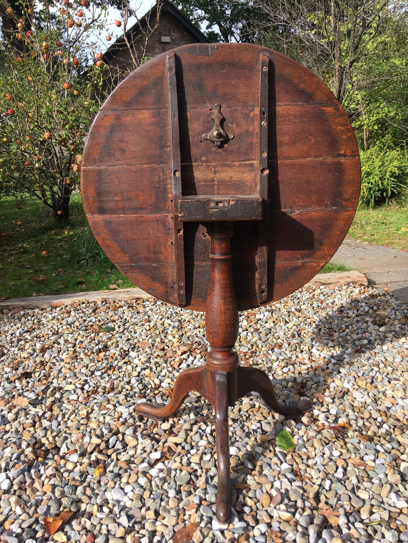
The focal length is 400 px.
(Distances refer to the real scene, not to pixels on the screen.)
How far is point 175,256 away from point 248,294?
0.38m

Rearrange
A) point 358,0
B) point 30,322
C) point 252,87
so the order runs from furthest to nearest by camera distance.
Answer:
point 358,0 > point 30,322 > point 252,87

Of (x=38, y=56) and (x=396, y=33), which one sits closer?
(x=38, y=56)

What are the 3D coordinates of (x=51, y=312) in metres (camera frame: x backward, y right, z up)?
(-3.68, -1.41, -0.38)

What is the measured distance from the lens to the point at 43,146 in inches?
221

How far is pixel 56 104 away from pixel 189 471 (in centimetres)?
502

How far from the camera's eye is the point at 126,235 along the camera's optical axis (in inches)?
67.1

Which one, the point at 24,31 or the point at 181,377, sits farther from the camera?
the point at 24,31

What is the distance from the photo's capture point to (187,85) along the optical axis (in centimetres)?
154

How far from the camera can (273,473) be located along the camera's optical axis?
1.82 metres

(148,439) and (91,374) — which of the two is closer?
(148,439)

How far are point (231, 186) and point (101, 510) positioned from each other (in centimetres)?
146

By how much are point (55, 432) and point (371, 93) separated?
998cm

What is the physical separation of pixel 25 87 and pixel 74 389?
5.25 metres

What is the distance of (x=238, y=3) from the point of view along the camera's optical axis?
46.8 feet

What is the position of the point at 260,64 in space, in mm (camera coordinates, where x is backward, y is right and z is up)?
(-1524, 217, 797)

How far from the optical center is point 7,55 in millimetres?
6402

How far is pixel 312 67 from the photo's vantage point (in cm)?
880

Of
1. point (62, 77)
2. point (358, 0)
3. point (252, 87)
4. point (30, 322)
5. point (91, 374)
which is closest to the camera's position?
point (252, 87)

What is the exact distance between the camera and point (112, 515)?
64.6 inches

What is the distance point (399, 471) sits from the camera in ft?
5.96

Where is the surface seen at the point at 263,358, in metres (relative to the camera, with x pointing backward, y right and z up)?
(-2.84, 0.42, -0.62)

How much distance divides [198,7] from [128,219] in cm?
1850
